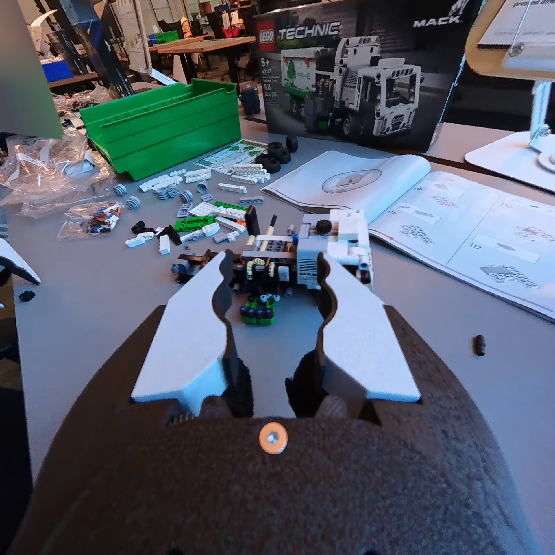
Looking at this photo, would you say the surface at (16, 182) is nearer to the camera than the surface at (231, 367)? Answer in JSON. -> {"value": false}
Looking at this photo, would you say the surface at (131, 311) is nearer to the camera than the surface at (192, 335)? Answer in JSON. -> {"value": false}
Looking at this photo, would you say the surface at (164, 226) is nearer to the camera than the surface at (516, 85)? Answer in JSON. -> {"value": true}
Camera-to-surface at (390, 4) range? (in cm) Answer in JSON. -> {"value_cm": 32}
Quick check: how far is the surface at (516, 85) from the surface at (192, 335)? (in cm) Answer in JSON. -> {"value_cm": 146}
The surface at (16, 182) to the surface at (164, 226), how far? (in cm) Answer in JSON. -> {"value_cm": 29}
